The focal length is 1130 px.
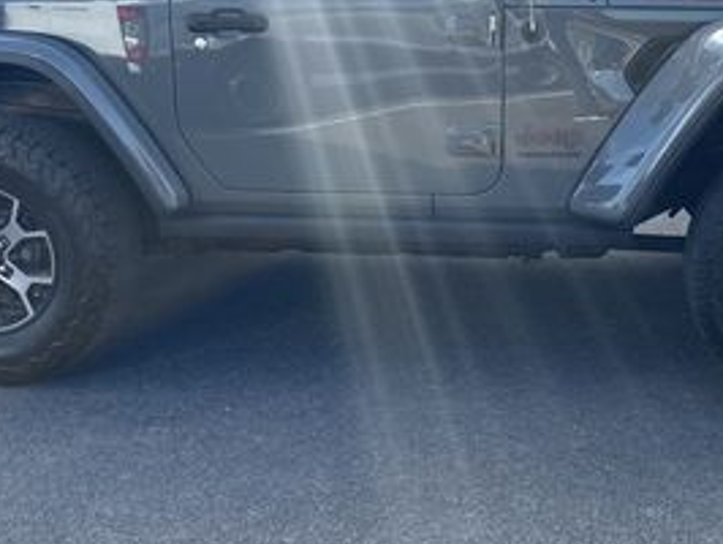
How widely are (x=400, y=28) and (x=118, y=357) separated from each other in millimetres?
1640

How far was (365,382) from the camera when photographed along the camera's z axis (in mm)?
3923

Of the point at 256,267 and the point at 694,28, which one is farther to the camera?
the point at 256,267

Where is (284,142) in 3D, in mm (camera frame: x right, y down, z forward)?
(-253, -425, 3690)

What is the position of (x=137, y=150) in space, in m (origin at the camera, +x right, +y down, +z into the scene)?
(-0.73, -0.40, 3.71)

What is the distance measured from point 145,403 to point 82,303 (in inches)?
15.5

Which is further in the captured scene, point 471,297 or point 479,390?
point 471,297

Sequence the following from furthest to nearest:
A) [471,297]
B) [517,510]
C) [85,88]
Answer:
[471,297], [85,88], [517,510]

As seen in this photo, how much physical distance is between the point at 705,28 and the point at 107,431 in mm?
2241

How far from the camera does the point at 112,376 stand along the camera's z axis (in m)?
4.07

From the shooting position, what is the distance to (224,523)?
10.2ft

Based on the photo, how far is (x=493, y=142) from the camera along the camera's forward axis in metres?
3.58

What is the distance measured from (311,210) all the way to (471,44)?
2.55 ft

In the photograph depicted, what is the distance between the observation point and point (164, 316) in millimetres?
4619

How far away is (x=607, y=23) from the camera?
342 centimetres

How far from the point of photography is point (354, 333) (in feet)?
14.3

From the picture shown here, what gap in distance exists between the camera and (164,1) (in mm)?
3632

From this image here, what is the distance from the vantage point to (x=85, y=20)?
145 inches

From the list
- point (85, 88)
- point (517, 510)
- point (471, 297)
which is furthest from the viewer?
point (471, 297)

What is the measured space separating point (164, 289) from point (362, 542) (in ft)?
7.23

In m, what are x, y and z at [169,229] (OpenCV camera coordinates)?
(-0.65, -0.15, 3.91)

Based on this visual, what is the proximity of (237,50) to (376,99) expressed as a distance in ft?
1.56

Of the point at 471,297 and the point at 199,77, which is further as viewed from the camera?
the point at 471,297
